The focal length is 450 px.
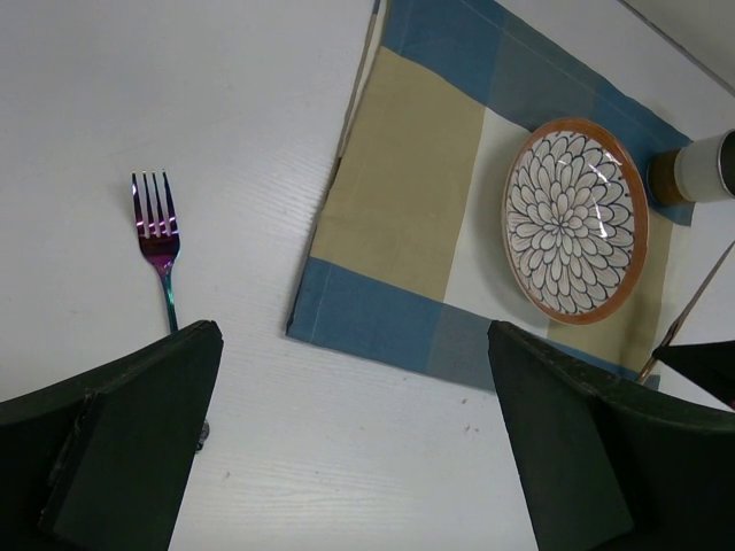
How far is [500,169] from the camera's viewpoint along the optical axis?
438 mm

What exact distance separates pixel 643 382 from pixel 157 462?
573 mm

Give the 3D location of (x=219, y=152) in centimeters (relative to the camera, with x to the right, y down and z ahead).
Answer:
(-11.2, -9.7, 33.3)

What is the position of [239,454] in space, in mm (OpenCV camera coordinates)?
(-100, 131, 340)

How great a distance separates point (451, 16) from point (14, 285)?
0.415 m

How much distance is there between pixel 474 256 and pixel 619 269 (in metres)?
0.183

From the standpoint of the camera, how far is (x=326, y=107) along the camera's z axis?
367 mm

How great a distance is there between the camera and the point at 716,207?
0.600 meters

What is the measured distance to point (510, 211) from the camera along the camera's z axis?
435 millimetres

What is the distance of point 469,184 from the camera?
1.383ft

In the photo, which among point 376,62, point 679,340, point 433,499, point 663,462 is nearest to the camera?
point 663,462

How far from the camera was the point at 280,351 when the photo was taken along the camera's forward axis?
0.353 m

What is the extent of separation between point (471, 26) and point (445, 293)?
0.840ft

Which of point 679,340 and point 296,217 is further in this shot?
point 679,340

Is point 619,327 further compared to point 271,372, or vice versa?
point 619,327

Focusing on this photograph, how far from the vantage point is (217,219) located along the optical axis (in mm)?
332

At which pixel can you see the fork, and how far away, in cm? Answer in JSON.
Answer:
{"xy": [156, 237], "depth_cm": 31.2}

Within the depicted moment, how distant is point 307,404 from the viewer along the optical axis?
1.187 ft
